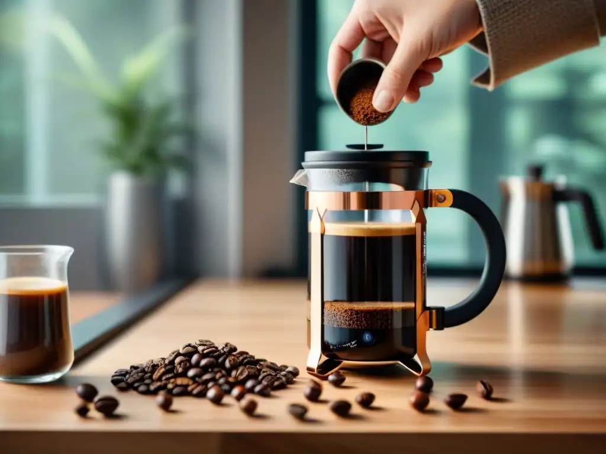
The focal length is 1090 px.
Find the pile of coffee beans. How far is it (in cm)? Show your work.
Pixel: (205, 373)
Endpoints: (112, 375), (298, 372)
Apparent size = √((298 − 112)² + (375 − 372)²) = 186 px
Actual size ≈ 14.7 cm
Distance = focal length × actual size ÷ apparent size = 1090 × 14.7 ÷ 186 = 86.1 cm
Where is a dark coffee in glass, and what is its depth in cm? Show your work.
Pixel: (368, 291)
Endpoints: (367, 360), (371, 223)
Apparent size = √((371 − 367)² + (360 − 223)²) = 137 px
Actual size ≈ 11.1 cm
Distance = focal length × actual size ÷ apparent size = 1090 × 11.1 ÷ 137 = 88.3 cm
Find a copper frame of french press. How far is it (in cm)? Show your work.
Pixel: (316, 268)
Endpoints: (369, 363), (380, 193)
Apparent size = √((380 − 369)² + (363 − 193)²) = 170 px
Actual size ≈ 14.0 cm
Distance = focal length × actual size ÷ apparent size = 1090 × 14.0 ÷ 170 = 89.8 cm
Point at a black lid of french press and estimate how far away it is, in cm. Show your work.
Pixel: (365, 158)
Endpoints: (305, 158), (428, 157)
Apparent size = √((428 − 305)² + (158 − 157)²) = 123 px
Actual size ≈ 9.9 cm
Distance = focal length × actual size ÷ apparent size = 1090 × 9.9 ÷ 123 = 87.7 cm
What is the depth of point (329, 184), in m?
0.886
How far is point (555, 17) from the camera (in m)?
0.975
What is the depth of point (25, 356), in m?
0.858
